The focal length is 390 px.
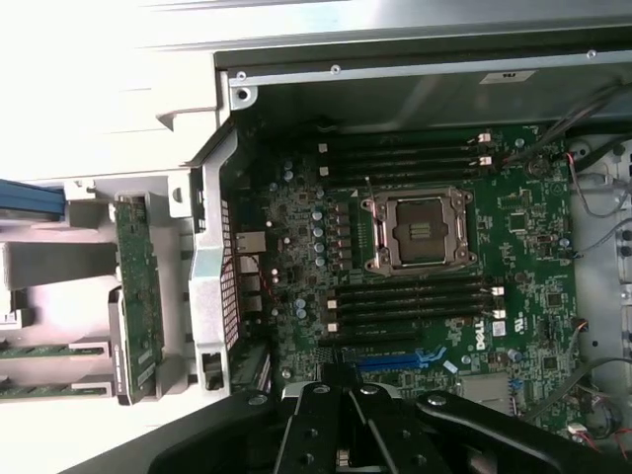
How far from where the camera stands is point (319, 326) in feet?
1.17

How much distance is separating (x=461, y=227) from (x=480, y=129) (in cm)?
9.1

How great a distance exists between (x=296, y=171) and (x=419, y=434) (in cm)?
29.4

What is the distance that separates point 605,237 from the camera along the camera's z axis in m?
0.36

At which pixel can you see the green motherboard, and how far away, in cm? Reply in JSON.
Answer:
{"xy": [524, 246], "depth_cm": 35.6}

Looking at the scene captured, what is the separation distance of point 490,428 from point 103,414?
1.284 feet

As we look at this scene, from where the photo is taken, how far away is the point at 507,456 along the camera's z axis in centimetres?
8.4

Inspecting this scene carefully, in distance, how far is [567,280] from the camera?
357mm

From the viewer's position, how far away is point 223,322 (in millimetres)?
206

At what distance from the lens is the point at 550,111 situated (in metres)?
0.33

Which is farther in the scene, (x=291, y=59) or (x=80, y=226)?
(x=80, y=226)

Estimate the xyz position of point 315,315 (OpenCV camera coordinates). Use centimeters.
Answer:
(0.1, 6.7, 35.5)

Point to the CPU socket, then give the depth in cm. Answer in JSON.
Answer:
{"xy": [421, 229], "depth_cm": 35.3}

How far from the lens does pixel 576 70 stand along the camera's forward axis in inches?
9.77

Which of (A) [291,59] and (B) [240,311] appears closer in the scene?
(A) [291,59]

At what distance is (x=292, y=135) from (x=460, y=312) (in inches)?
8.68

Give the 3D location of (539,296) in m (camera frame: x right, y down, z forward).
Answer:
(0.208, 0.051, 0.356)

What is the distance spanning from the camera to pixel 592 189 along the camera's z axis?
36.0 centimetres

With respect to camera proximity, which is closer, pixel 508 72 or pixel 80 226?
pixel 508 72
